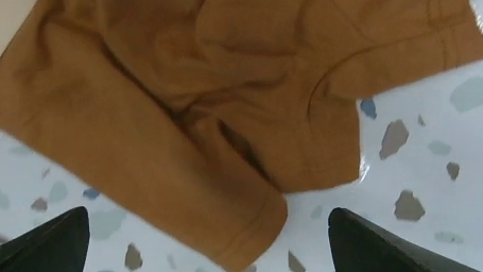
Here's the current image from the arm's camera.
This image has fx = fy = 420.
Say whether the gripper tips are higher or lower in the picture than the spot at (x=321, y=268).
higher
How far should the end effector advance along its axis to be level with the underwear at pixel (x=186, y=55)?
0.071m
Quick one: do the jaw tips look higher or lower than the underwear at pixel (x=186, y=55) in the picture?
lower
